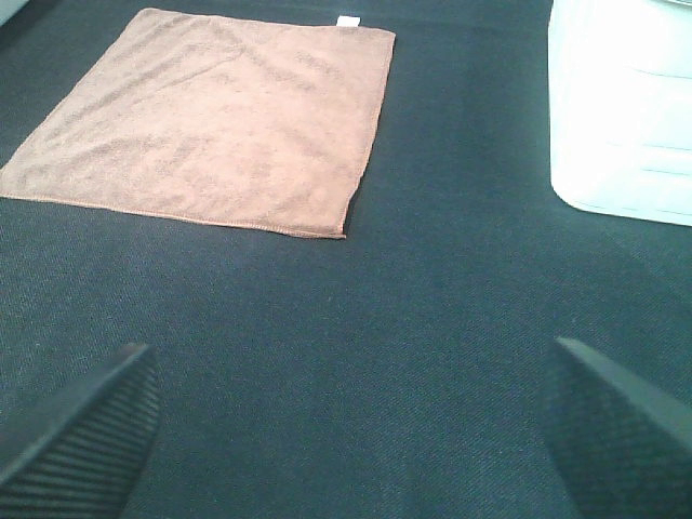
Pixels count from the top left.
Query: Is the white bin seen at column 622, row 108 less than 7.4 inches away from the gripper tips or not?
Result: nope
